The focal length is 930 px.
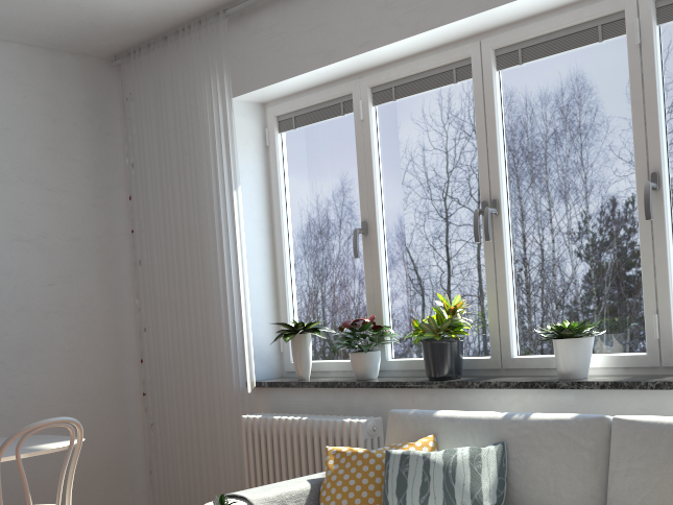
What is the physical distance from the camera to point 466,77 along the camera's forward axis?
421 centimetres

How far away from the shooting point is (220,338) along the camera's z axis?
5006mm

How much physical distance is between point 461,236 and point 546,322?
0.60 m

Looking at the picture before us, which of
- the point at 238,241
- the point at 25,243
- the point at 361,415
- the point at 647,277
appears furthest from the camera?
the point at 25,243

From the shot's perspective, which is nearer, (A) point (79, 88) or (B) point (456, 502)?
(B) point (456, 502)

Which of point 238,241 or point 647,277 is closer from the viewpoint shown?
point 647,277

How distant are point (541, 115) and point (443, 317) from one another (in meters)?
0.96

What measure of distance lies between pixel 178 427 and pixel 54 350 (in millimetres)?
842

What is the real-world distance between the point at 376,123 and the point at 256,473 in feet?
6.09

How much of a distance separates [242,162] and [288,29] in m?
0.76

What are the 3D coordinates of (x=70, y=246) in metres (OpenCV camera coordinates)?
(-1.55, -0.03, 5.54)

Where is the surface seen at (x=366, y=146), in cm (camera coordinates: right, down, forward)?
(15, -52, 463)

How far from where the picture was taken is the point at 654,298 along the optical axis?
349cm

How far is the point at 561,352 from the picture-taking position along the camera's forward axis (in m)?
3.55

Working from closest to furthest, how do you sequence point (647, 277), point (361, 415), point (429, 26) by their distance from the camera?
point (647, 277), point (429, 26), point (361, 415)

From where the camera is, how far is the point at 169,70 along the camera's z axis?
5.36 meters

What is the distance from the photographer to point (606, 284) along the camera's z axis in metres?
3.68

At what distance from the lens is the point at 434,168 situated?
14.3 ft

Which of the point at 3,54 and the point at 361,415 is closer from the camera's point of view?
the point at 361,415

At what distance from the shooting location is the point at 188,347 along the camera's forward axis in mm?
5243

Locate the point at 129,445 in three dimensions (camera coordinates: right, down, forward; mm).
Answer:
(-1255, 1173, 5655)

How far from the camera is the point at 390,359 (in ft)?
14.8

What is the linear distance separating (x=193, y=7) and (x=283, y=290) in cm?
155
